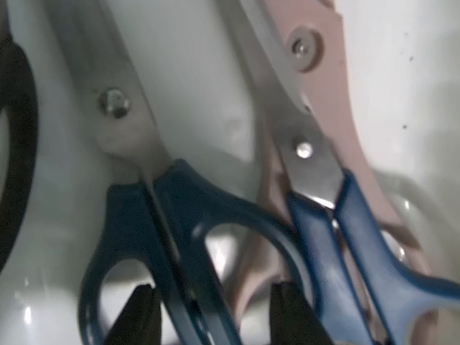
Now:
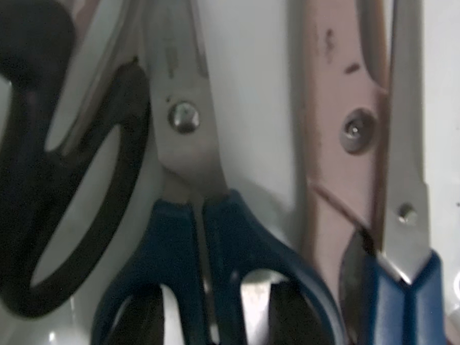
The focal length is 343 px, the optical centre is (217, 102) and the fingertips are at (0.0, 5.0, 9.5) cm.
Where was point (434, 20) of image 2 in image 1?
out of view
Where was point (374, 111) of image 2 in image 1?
[319, 29]
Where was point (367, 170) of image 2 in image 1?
[322, 88]
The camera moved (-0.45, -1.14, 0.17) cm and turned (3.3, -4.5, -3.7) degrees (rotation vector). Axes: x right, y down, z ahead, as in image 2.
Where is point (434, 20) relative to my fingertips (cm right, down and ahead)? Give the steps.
Same point in image 1: out of view, so can't triangulate
Depth by eye: about 9.3 cm
Right of the camera = (x - centre x) * depth / focal length = (434 - 217) * 9.3 / 343 = 5.9 cm
Down from the camera = (y - centre y) * depth / focal length = (20 - 102) * 9.3 / 343 = -2.2 cm
From the fingertips = (right, down, depth) - fingertips = (5.9, -2.2, 9.3) - (0.0, 5.0, 9.5) = (5.9, -7.2, -0.2) cm
Between the fingers? no
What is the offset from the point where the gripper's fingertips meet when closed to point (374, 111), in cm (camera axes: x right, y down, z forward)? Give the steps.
Same point in image 1: (319, 29)
Lens distortion: small, but non-square pixels can throw off triangulation
Depth by eye: about 8.6 cm
Right of the camera = (x - centre x) * depth / focal length = (374 - 217) * 8.6 / 343 = 3.9 cm
Down from the camera = (y - centre y) * depth / focal length = (111 - 102) * 8.6 / 343 = 0.2 cm
From the fingertips = (right, down, depth) - fingertips = (3.9, 0.2, 8.6) - (0.0, 5.0, 9.5) = (3.9, -4.8, -0.9) cm
Between the fingers? no
